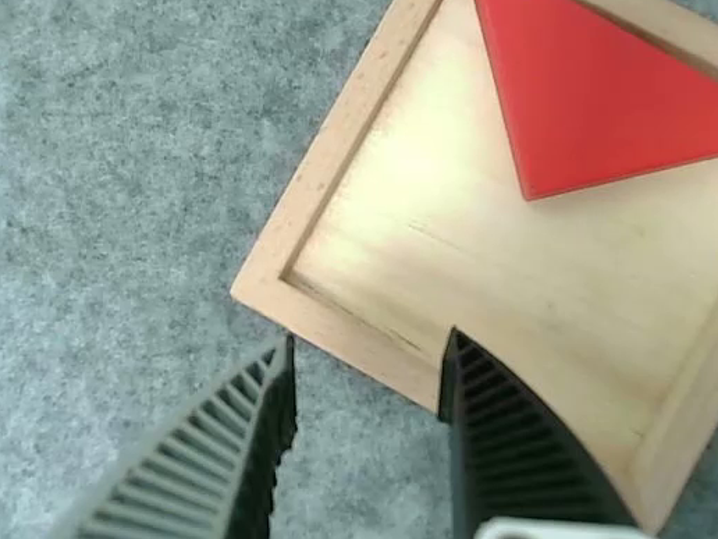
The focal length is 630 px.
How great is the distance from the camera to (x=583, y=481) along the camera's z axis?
8.8 cm

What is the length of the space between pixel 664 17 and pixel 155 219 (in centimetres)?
14.6

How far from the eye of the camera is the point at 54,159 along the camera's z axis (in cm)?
17.9

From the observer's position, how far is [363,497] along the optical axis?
0.546 feet

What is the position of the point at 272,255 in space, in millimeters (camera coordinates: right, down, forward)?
(-23, -4, 169)

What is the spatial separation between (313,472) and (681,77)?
0.14 metres

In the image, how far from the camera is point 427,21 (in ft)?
0.57

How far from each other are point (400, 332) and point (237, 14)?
0.10 meters

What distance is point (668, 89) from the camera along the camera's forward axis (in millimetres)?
162

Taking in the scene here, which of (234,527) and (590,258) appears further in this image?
(590,258)

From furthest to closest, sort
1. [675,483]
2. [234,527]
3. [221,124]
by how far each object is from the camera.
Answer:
[221,124], [675,483], [234,527]

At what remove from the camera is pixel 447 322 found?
16.7 centimetres

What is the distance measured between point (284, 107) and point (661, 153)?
10.0 cm

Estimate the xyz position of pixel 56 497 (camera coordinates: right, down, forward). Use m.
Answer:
(-0.083, 0.062, 0.173)

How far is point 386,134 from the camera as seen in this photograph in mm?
173

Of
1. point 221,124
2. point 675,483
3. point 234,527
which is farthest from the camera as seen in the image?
point 221,124

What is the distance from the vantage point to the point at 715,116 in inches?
6.33

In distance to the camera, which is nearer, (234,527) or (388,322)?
(234,527)

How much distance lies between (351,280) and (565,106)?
72 millimetres

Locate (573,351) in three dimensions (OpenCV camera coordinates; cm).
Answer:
(5.6, 2.1, 16.4)

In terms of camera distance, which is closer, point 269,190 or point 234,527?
point 234,527

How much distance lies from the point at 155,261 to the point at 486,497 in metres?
0.12

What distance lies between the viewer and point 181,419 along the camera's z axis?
0.330 ft
